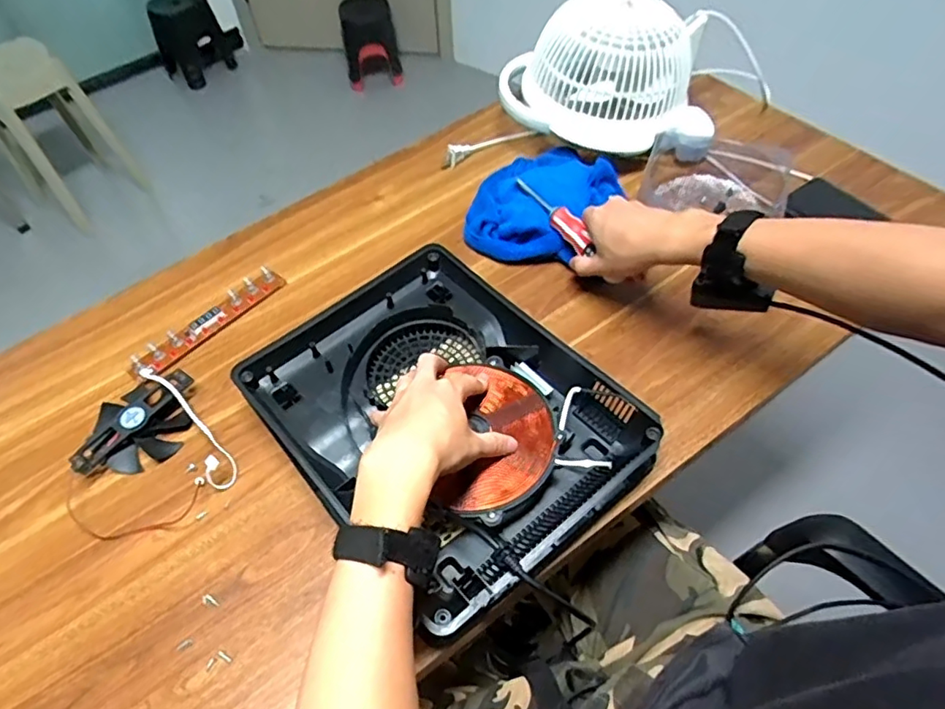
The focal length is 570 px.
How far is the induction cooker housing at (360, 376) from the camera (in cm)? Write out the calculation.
Edge pixels: (351, 293), (554, 560)
Physical span across the line of sight ≈ 32.7 cm
Span in pixels = √((554 - 351)² + (560 - 293)²) = 335 px
Depth = focal length × physical span / span in pixels = 570 × 32.7 / 335 = 55.6 cm
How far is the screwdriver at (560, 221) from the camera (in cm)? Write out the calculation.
Edge pixels: (521, 178), (589, 256)
Physical span across the line of sight ≈ 12.2 cm
Span in pixels = √((589 - 521)² + (256 - 178)²) = 103 px
Depth = focal length × physical span / span in pixels = 570 × 12.2 / 103 = 67.5 cm
